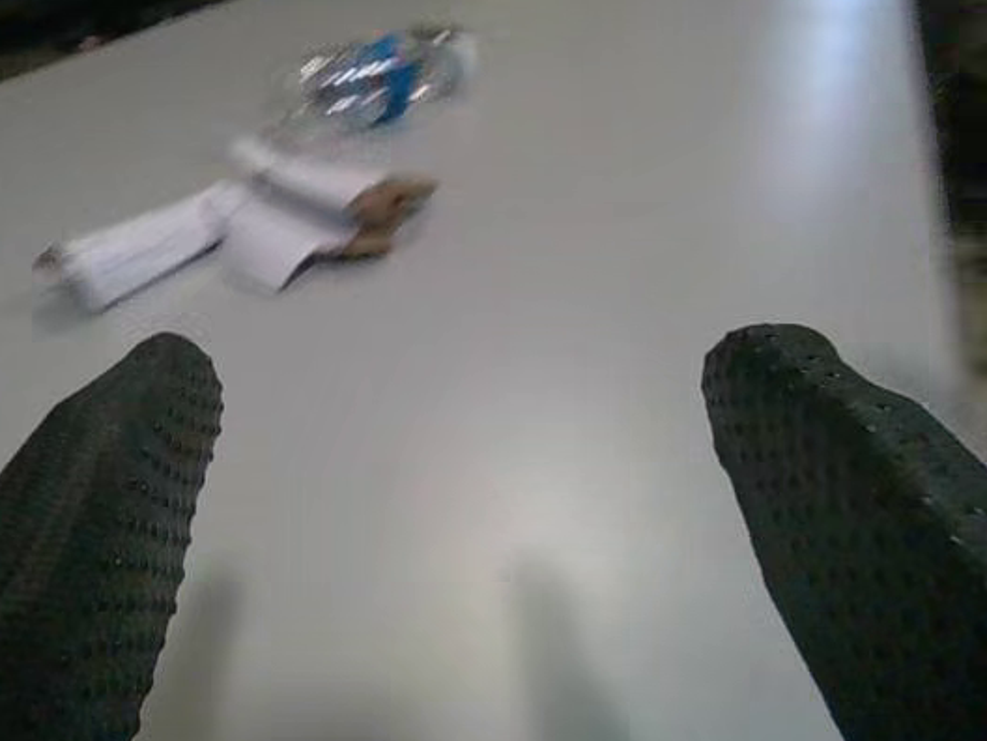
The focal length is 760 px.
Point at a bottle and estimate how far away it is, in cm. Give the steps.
Location: (350, 88)
Edge pixels: (365, 44), (384, 122)
Size in pixels = √((384 - 365)² + (122 - 44)²) = 80 px
True size ≈ 5.1 cm
Distance from the camera = focal length × true size / size in pixels = 760 × 5.1 / 80 = 48.4 cm
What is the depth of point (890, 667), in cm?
6.6
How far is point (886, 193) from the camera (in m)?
0.328
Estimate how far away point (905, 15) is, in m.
0.544
